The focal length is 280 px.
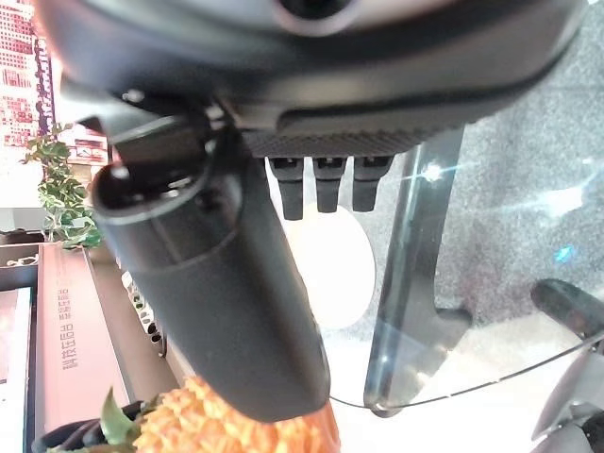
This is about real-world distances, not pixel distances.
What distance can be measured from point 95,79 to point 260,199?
0.102 feet

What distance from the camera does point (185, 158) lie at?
1.93 inches

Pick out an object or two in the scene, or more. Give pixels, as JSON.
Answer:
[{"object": "round cream plate", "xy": [340, 274]}]

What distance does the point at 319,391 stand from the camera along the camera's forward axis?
3.32 inches

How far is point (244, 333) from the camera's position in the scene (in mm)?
60

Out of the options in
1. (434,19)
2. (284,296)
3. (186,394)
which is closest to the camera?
(434,19)

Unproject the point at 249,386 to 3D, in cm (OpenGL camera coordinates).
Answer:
(-1.2, -3.8, -7.1)

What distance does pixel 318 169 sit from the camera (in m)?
0.154

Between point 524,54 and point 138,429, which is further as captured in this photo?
point 138,429

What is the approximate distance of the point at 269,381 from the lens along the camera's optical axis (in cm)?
7.1

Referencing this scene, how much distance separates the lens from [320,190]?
0.177 metres

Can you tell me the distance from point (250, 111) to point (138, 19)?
0.061ft

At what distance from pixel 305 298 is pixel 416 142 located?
0.167 ft

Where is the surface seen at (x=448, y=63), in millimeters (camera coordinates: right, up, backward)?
(23, 26, -42)

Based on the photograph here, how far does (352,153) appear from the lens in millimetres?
82

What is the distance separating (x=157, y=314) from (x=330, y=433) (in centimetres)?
13.4

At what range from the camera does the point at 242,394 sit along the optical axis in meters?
0.073

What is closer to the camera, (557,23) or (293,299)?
(557,23)
